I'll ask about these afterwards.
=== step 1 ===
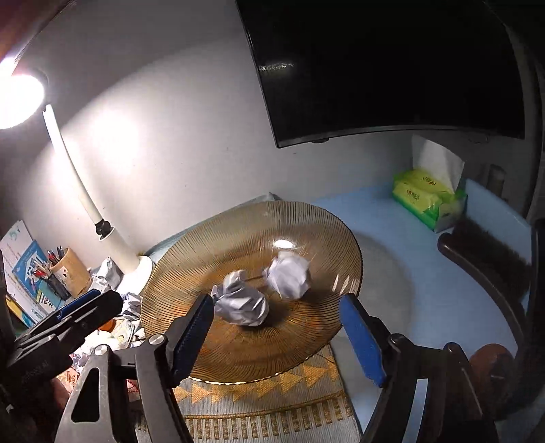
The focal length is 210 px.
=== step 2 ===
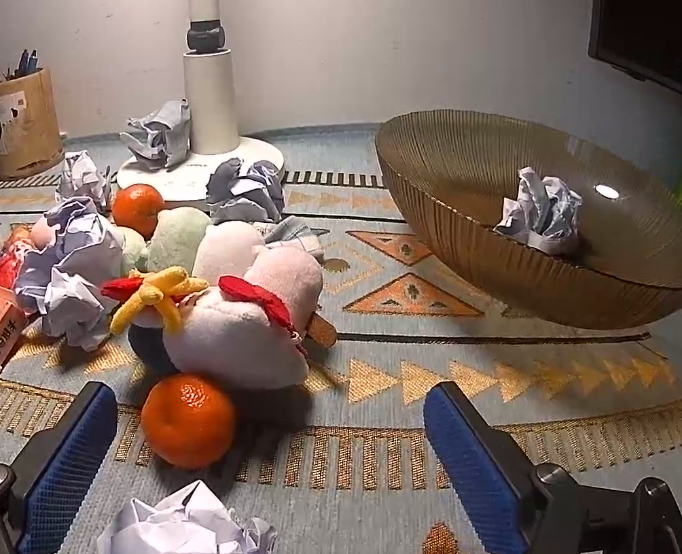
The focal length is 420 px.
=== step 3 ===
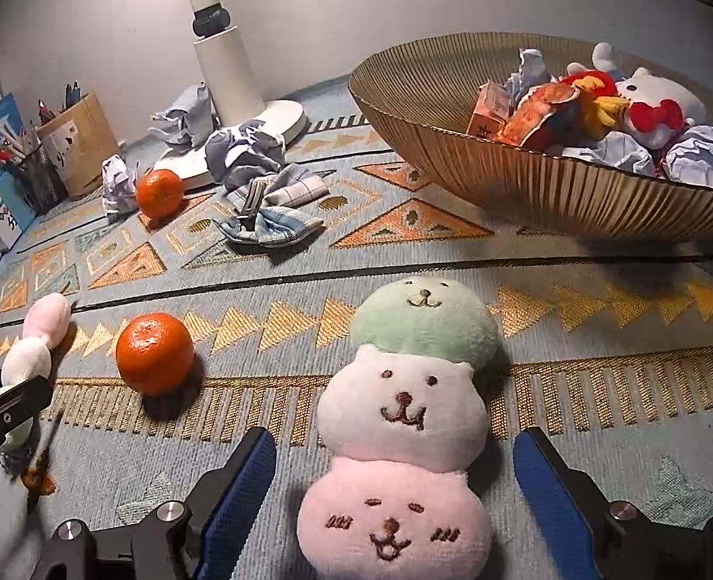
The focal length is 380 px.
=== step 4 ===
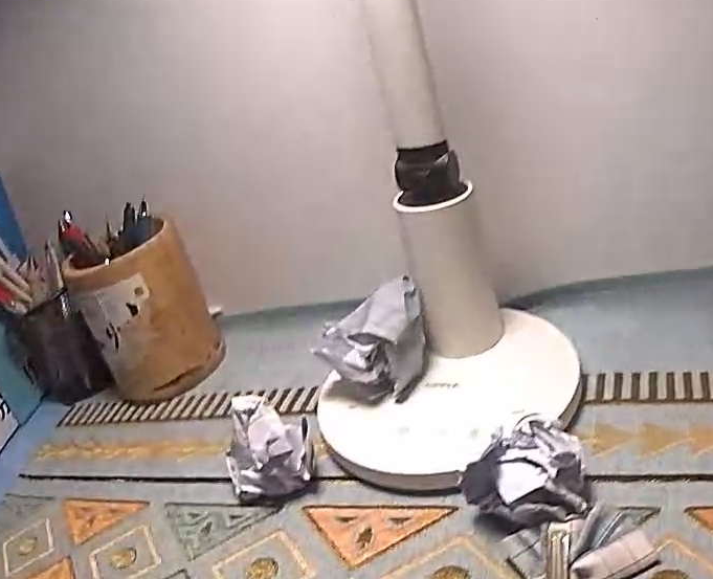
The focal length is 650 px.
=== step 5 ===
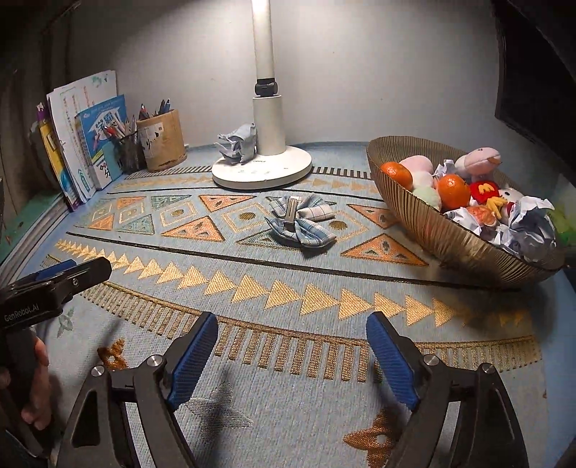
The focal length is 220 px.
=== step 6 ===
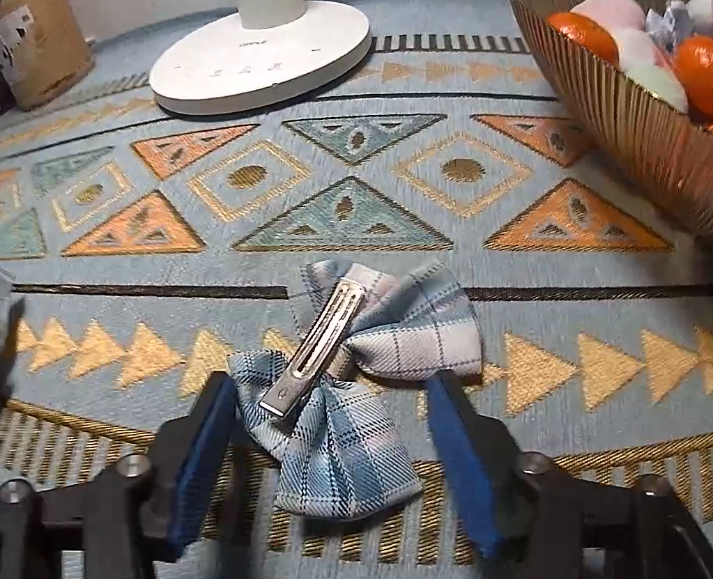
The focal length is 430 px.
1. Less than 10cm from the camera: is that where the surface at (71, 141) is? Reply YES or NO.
NO
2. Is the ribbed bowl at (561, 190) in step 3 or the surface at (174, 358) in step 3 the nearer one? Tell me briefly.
I'd say the ribbed bowl at (561, 190) in step 3.
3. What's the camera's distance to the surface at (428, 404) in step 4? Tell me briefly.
It's 36.4cm away.
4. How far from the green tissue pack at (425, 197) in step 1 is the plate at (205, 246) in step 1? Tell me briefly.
The distance is about 38.9cm.
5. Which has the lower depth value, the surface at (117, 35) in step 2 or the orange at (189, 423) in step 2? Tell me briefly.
That's the orange at (189, 423) in step 2.
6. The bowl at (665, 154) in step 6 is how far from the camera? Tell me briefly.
10.1cm or so.
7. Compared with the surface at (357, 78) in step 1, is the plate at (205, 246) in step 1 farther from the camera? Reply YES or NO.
YES
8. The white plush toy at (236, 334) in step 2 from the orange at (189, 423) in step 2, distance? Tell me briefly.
I'd say 3.7cm.
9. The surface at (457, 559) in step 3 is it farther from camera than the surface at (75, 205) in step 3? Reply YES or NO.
NO
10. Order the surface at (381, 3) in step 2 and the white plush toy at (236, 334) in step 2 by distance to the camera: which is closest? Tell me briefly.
The white plush toy at (236, 334) in step 2 is closer.
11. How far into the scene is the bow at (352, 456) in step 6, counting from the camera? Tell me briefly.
Approximately 10.6cm.
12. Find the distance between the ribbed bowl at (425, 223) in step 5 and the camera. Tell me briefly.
13.7cm or so.
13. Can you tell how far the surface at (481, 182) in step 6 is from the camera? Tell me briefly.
Its depth is about 17.9cm.
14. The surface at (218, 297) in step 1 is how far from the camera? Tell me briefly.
Estimated at 22.0cm.
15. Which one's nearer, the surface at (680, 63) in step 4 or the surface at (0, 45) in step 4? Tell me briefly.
The surface at (680, 63) in step 4 is closer.
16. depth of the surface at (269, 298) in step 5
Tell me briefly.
I'd say 16.8cm.
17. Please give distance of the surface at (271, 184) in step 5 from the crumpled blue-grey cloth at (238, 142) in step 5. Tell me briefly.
The distance is about 9.4cm.
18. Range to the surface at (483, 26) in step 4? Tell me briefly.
The depth is 37.5cm.
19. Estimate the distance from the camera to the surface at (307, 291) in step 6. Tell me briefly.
I'd estimate 15.5cm.
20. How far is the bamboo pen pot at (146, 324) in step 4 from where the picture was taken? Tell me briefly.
46.3cm from the camera.
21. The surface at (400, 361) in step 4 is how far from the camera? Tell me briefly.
It's 36.7cm away.
